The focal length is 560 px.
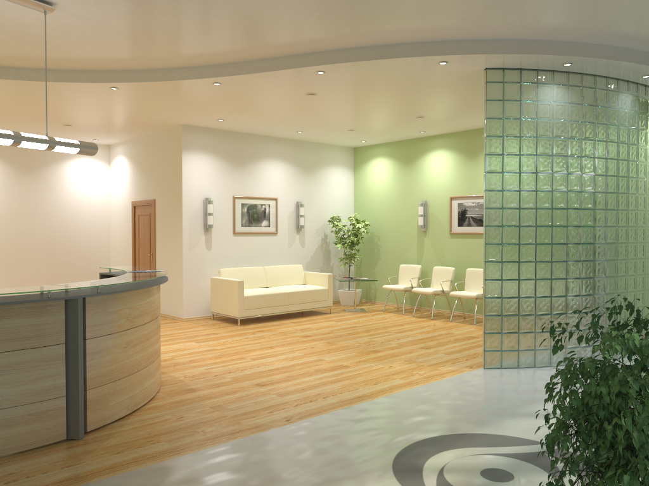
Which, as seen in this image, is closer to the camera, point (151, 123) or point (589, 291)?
point (589, 291)

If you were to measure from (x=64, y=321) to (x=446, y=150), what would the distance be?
790 cm

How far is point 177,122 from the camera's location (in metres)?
9.35

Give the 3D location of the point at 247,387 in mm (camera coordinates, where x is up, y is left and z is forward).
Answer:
(-1432, 761, 5557)

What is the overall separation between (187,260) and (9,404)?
19.1 ft

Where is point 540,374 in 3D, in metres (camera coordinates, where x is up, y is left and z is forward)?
(-1.42, -2.33, 6.07)

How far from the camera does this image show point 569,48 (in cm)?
577

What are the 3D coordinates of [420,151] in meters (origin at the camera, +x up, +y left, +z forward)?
(1.77, -1.86, 10.89)

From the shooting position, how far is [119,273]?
20.4ft

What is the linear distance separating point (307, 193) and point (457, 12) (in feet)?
21.7

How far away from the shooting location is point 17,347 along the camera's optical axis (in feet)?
12.7

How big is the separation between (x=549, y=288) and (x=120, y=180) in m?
8.67

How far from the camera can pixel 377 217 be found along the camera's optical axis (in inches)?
463

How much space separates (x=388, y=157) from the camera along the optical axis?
11507 millimetres

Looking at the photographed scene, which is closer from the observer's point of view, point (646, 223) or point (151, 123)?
point (646, 223)

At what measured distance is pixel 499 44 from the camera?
571cm

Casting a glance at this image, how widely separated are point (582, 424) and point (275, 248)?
9556 mm

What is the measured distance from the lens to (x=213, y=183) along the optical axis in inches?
391

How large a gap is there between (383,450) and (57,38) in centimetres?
503

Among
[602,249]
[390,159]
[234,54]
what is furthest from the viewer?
[390,159]

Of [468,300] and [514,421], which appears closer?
[514,421]

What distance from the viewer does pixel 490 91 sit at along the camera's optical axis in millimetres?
6230

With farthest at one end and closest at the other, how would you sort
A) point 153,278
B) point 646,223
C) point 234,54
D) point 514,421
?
point 646,223 > point 234,54 > point 153,278 > point 514,421
